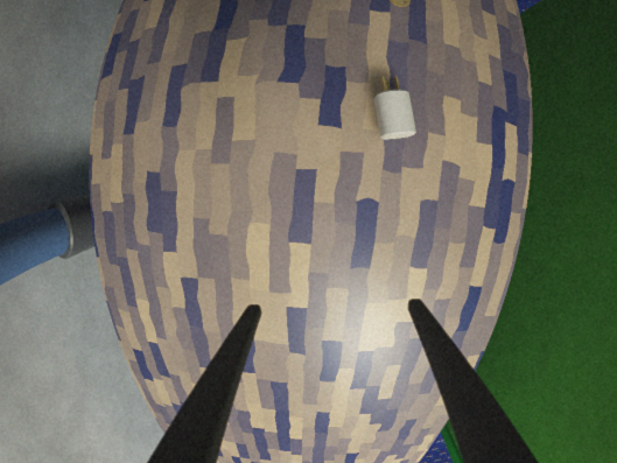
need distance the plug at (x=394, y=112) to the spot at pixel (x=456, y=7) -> Around 199 millimetres
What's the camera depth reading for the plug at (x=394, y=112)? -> Around 189 millimetres
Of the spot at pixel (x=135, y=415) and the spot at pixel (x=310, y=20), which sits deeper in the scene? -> The spot at pixel (x=135, y=415)
